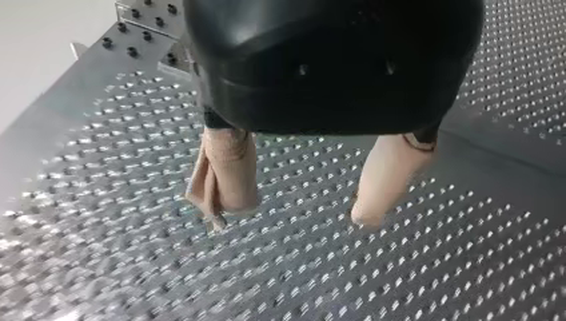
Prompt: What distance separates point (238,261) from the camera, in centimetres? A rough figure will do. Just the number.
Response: 32

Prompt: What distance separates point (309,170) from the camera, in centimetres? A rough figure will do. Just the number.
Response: 40

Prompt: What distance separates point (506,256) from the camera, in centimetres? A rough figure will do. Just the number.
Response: 38

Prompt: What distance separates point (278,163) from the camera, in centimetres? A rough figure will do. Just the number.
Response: 39

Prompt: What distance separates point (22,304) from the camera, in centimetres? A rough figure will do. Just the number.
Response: 28

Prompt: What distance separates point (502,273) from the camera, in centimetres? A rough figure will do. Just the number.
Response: 37

